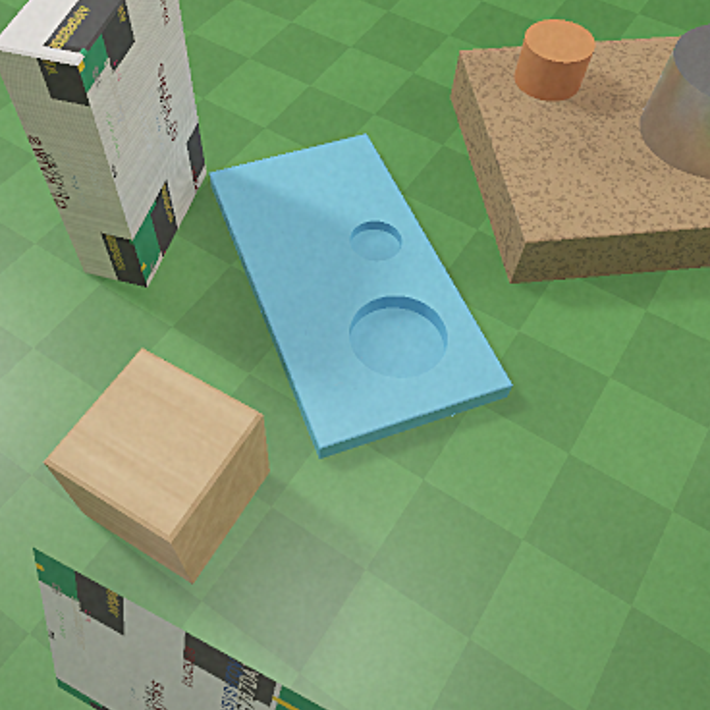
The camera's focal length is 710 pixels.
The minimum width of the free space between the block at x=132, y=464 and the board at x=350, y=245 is 0.7 inches.
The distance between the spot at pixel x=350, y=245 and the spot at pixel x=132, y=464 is 5.4 inches.
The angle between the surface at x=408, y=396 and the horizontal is 0°.
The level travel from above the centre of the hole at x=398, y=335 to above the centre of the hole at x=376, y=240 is 1.9 inches.
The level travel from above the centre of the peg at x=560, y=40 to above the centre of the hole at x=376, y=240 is 4.5 inches.
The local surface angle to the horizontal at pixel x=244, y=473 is 90°.
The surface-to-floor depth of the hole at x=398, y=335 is 0.3 inches.
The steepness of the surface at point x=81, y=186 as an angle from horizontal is 90°.
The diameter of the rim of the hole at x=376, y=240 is 0.9 inches.
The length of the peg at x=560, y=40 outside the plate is 0.8 inches.
